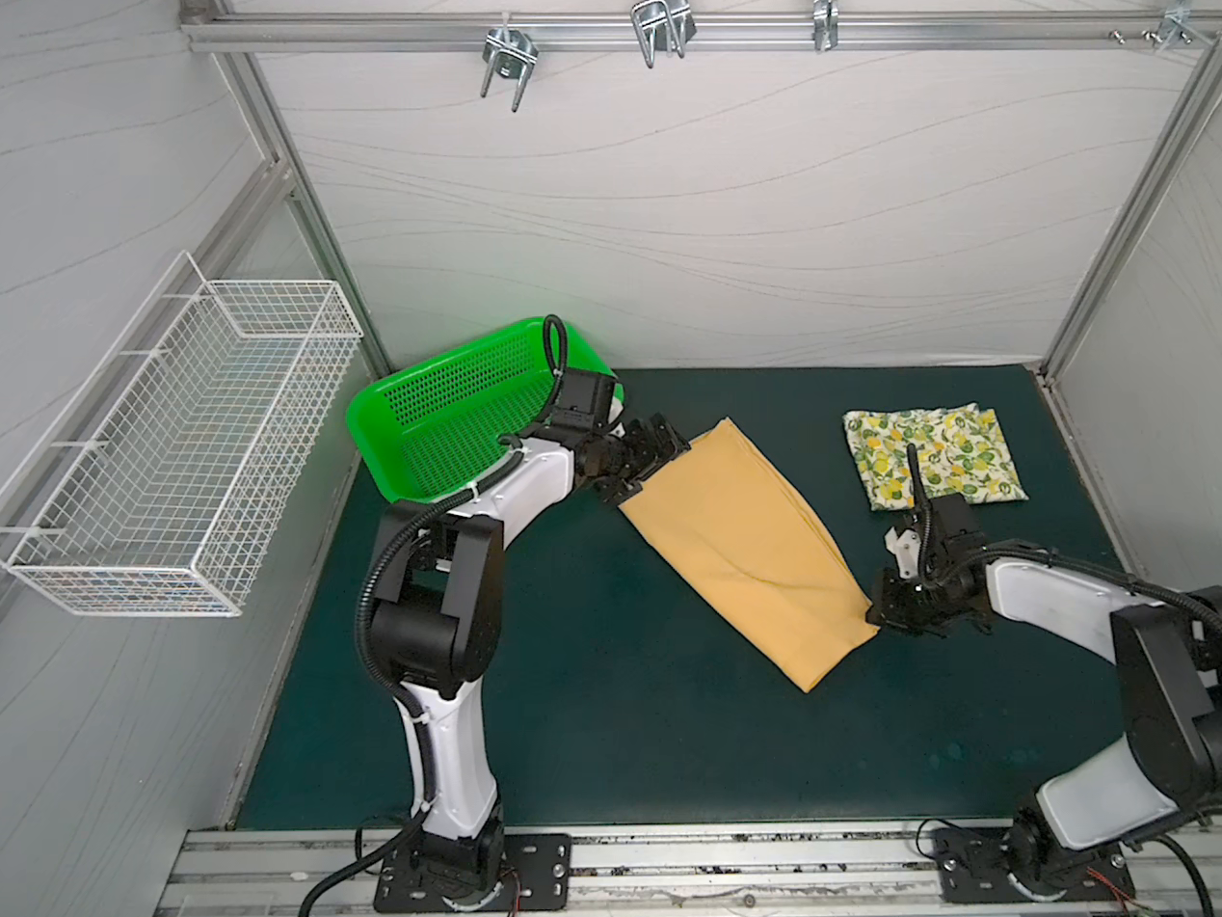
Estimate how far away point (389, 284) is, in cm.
112.2
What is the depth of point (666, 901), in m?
0.74
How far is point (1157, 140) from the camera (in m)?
0.96
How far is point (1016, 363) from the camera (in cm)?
127.4
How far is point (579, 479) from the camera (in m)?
0.75
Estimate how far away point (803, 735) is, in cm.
85.6
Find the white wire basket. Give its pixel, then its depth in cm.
(213, 410), 75.6 cm
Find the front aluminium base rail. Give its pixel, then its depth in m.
(1190, 878), 0.720 m
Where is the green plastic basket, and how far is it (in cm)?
(432, 430), 114.3 cm
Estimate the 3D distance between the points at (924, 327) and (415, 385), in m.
0.86
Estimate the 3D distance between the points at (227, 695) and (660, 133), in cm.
88.6
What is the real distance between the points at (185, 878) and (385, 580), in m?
0.56
